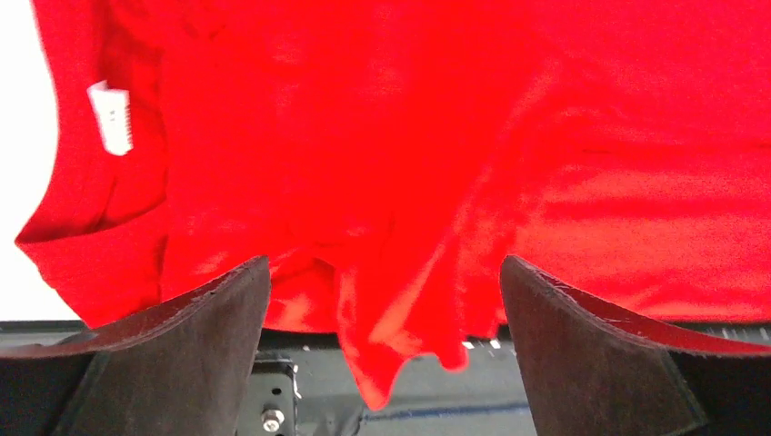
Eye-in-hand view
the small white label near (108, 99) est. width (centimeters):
1.3
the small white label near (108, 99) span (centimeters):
3.2
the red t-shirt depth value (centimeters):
20.0
